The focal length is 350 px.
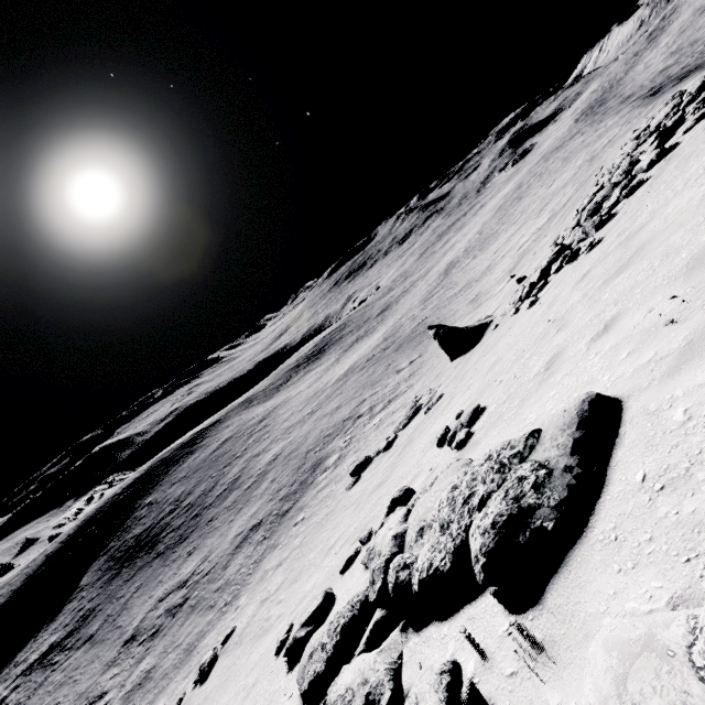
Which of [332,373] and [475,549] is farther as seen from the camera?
[332,373]

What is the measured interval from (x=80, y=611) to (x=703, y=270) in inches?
1910

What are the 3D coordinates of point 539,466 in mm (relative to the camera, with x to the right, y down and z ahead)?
(1675, 1023, 3162)

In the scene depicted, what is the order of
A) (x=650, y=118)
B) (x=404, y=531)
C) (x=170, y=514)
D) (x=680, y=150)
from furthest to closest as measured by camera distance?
1. (x=170, y=514)
2. (x=650, y=118)
3. (x=680, y=150)
4. (x=404, y=531)

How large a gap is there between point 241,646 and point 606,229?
1711 cm

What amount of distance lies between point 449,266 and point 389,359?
1019 inches

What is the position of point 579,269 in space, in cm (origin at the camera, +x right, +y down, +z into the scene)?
(601, -220, 931)

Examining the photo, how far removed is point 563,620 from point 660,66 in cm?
10380

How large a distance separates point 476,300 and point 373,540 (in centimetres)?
2449

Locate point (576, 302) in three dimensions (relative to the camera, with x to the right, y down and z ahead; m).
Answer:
(4.66, -1.04, 7.32)

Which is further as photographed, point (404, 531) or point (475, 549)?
point (404, 531)

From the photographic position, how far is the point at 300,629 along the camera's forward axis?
22.4ft

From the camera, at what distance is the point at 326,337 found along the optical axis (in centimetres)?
7600

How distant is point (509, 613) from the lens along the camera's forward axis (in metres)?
2.61

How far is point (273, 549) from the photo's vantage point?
57.7ft

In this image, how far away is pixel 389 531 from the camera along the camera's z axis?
201 inches

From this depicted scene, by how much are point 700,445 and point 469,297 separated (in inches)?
1106

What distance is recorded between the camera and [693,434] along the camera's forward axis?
2.31 m

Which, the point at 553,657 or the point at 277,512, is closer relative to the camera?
the point at 553,657

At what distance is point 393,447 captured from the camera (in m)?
14.5

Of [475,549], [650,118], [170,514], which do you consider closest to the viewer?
[475,549]

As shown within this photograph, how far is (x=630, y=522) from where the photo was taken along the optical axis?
2223 millimetres

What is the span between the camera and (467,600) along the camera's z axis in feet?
10.5
